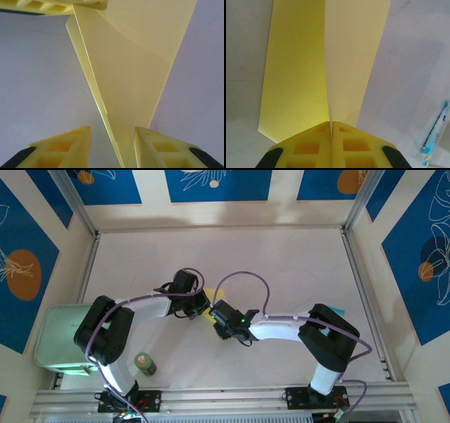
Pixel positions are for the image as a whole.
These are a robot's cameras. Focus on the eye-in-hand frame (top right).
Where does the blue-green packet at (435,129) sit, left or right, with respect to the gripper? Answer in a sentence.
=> The blue-green packet at (435,129) lies to the gripper's right.
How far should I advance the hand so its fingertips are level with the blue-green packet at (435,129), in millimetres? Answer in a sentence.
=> The remaining forward travel before the fingers are even with the blue-green packet at (435,129) is 221mm.
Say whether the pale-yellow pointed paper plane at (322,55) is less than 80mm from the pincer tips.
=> Yep.
